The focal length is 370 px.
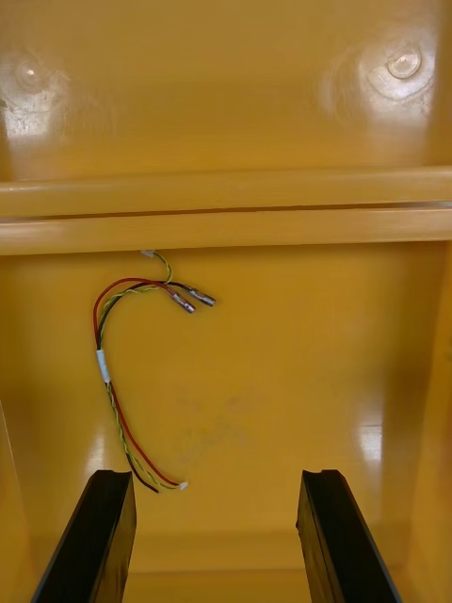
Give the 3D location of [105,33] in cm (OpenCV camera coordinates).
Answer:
(-6.1, -14.5, 20.0)

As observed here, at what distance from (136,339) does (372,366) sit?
0.161 m

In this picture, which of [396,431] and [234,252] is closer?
[234,252]

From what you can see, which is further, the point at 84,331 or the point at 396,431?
the point at 396,431

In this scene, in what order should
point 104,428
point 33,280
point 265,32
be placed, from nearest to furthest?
point 265,32 < point 33,280 < point 104,428

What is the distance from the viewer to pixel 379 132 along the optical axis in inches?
8.49

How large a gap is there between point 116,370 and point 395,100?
0.239 metres

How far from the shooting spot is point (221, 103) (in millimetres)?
210

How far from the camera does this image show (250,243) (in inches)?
6.59

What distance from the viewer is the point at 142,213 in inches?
6.48

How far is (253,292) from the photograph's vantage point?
0.784 ft

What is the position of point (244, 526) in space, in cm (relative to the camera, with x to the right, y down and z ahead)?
(2.1, 17.6, 28.8)

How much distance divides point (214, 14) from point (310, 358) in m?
0.211

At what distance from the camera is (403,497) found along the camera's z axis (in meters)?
0.284

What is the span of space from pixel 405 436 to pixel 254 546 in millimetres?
147

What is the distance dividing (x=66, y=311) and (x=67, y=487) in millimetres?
139

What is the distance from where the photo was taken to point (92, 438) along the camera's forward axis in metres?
0.266

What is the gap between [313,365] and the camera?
0.253 metres

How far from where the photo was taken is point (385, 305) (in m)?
0.243

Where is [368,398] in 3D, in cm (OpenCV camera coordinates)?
(10.6, 6.8, 26.1)

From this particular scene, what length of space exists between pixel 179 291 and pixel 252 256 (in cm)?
5.1

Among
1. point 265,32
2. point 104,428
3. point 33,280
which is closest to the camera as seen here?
point 265,32

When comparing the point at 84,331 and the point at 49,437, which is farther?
the point at 49,437
